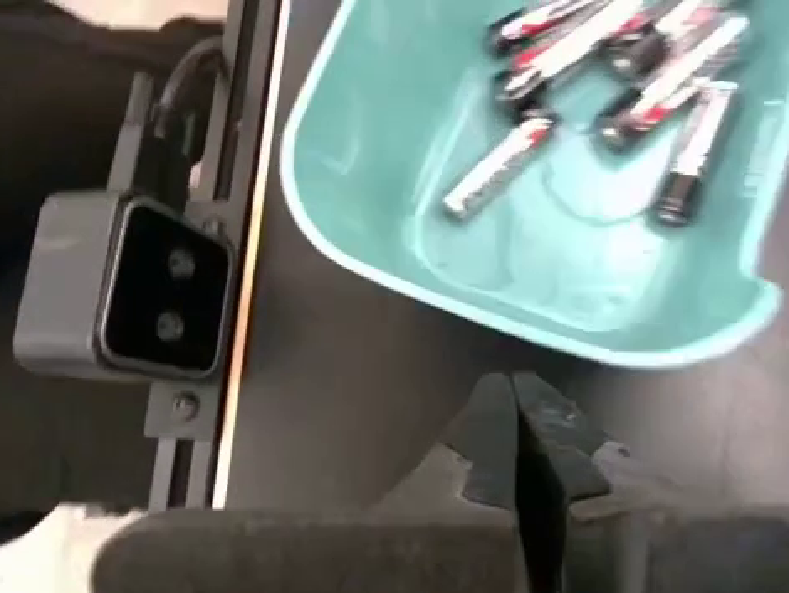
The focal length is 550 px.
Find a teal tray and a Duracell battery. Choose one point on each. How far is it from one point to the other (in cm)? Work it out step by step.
Teal tray: at (637, 294), depth ≈ 15.5 cm
Duracell battery: at (704, 128), depth ≈ 15.6 cm
Offset in the image plane ≈ 5.2 cm
Depth offset = 15.6 - 15.5 = 0.1 cm
Distance = √(offset in the image plane² + depth offset²) = √(5.2² + 0.1²) = 5.2 cm
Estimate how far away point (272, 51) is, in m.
0.20
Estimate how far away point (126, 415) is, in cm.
44.2
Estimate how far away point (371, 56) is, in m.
0.14
